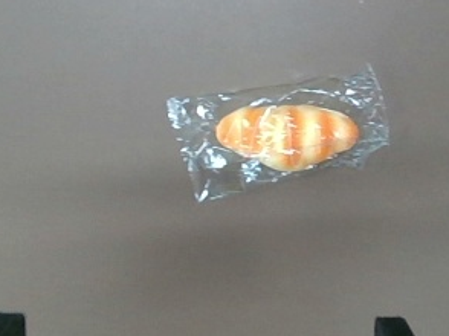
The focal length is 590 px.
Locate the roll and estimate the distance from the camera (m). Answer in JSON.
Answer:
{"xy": [283, 132], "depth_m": 0.563}

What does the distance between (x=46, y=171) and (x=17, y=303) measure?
0.143 meters

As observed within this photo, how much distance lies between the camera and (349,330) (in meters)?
0.625

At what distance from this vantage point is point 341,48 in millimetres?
564

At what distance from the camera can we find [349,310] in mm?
620

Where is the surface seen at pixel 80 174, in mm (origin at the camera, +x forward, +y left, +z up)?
(601, 144, -6)

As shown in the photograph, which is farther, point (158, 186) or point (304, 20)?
point (158, 186)

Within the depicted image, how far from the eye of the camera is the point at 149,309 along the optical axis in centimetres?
62.8

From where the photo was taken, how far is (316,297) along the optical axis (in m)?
0.618

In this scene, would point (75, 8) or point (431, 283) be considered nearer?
point (75, 8)

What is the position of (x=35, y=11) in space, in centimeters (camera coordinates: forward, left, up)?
(56.8, 18.3, 15.3)

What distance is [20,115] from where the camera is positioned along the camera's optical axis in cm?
59.1

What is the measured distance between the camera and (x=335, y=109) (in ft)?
1.887

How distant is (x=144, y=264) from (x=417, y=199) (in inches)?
11.16

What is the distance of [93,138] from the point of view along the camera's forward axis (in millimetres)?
592

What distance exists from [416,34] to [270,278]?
0.929ft

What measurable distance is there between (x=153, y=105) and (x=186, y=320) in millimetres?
223
